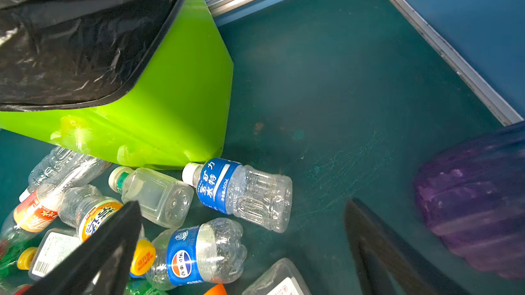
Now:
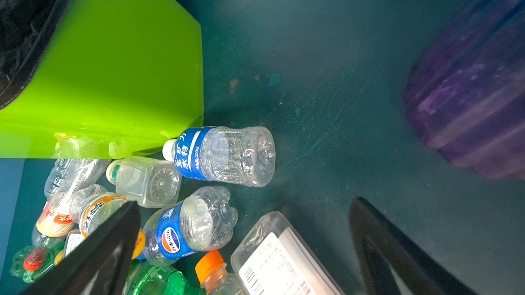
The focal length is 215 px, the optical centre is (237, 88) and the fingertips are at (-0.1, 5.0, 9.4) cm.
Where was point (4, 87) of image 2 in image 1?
[116, 89]
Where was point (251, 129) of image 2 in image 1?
[280, 177]
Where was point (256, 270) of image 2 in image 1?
out of view
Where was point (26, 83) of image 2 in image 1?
[130, 89]
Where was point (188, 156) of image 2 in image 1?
[215, 186]
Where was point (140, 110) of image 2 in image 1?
[184, 131]
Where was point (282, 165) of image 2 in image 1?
[296, 215]
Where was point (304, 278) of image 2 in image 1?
out of view
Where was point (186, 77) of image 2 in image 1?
[218, 108]
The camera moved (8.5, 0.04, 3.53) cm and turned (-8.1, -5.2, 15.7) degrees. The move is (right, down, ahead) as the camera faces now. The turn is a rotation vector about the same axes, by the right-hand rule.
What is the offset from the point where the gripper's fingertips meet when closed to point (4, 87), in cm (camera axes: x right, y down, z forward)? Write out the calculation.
In image 1: (116, 89)
Lens distortion: small
Corrected for the turn = (116, 89) rotated by (8.1, 5.2, -15.7) degrees = (141, 88)
Disparity in x = 141 − 4 = 137 px
Pixels from centre = 141 − 237 = -96 px
Depth = (focal length × move right − pixels from centre × move ahead) / disparity = (215 × 8.5 − (-96) × 3.53) / 137 = (1827.5 − (-338.88)) / 137 = 2166.38 / 137 = 15.8 cm
Right of the camera = (x − centre x) × depth / focal length = (4 − 237) × 15.8 / 215 = -17.1 cm
Down from the camera = (y − centre y) × depth / focal length = (87 − 88) × 15.8 / 215 = -0.1 cm
From the fingertips = (right, down, depth) − fingertips = (-17.1, -0.1, 15.8) − (-0.1, 5.0, 9.4) = (-17.0, -5.1, 6.4) cm
Between the fingers? no
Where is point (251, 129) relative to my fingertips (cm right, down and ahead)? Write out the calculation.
In image 1: (280, 177)
Lens distortion: small
Corrected for the turn = (280, 177) rotated by (8.1, 5.2, -15.7) degrees = (316, 128)
Disparity in x = 316 − 251 = 65 px
Pixels from centre = 316 − 237 = 79 px
Depth = (focal length × move right − pixels from centre × move ahead) / disparity = (215 × 8.5 − 79 × 3.53) / 65 = (1827.5 − 278.87) / 65 = 1548.63 / 65 = 23.8 cm
Right of the camera ≈ 1.5 cm
Down from the camera ≈ 4.2 cm
From the fingertips = (right, down, depth) − fingertips = (1.5, 4.2, 23.8) − (-0.1, 5.0, 9.4) = (1.6, -0.8, 14.4) cm
Between the fingers? no
